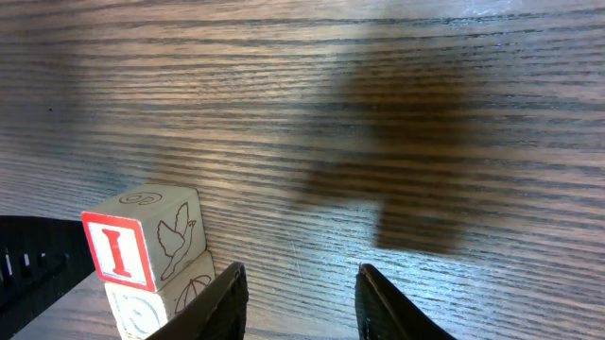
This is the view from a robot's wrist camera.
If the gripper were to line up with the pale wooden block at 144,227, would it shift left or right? left
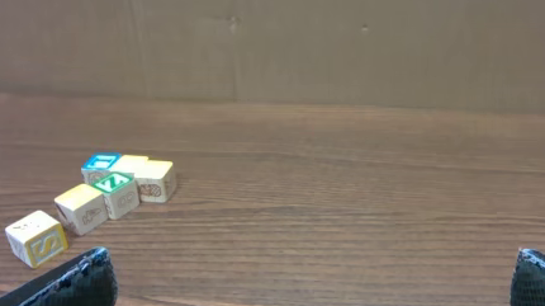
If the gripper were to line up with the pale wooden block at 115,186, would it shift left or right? left
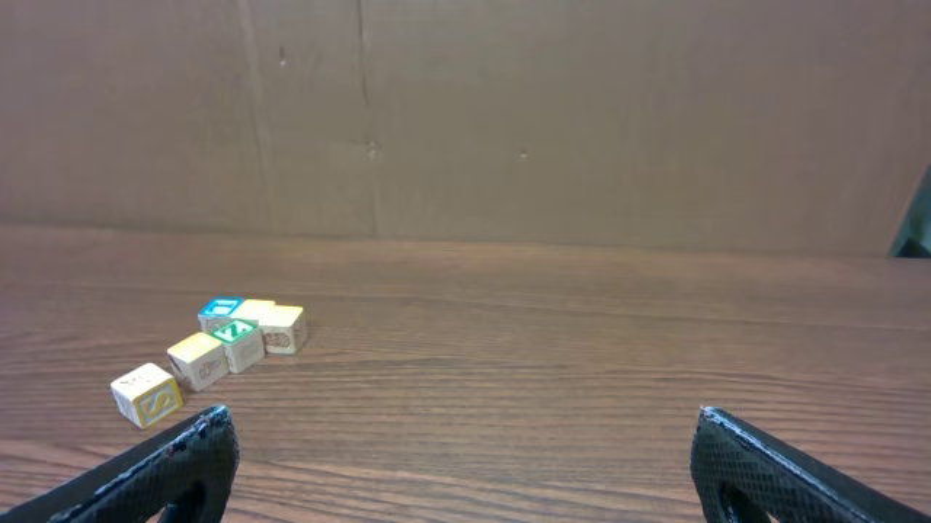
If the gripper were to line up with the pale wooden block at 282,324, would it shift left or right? left
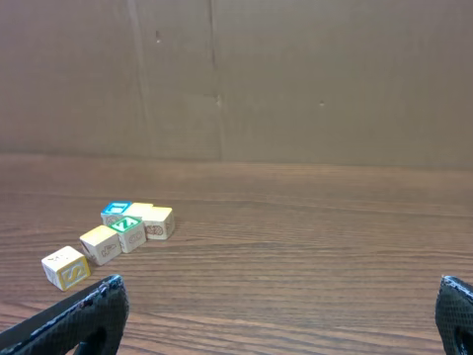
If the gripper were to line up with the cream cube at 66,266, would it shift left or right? left
